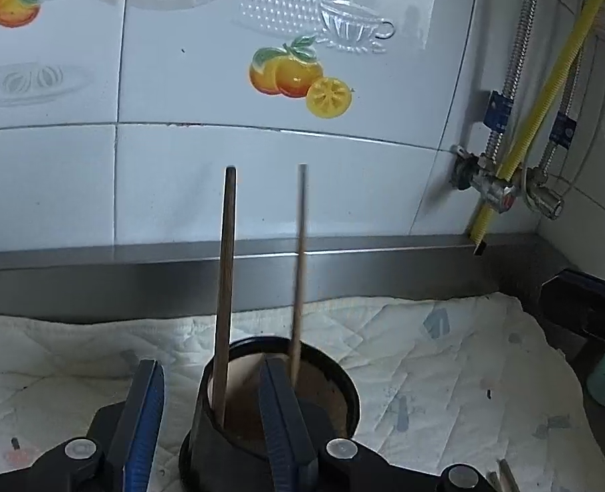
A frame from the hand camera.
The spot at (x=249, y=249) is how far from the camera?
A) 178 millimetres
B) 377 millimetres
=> B
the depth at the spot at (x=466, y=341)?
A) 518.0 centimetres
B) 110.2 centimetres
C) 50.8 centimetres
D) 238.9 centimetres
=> C
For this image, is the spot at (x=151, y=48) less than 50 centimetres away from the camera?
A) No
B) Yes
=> B
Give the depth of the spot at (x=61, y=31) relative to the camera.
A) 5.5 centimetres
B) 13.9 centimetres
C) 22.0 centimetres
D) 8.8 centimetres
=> C
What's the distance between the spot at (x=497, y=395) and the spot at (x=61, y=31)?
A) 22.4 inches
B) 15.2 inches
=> A
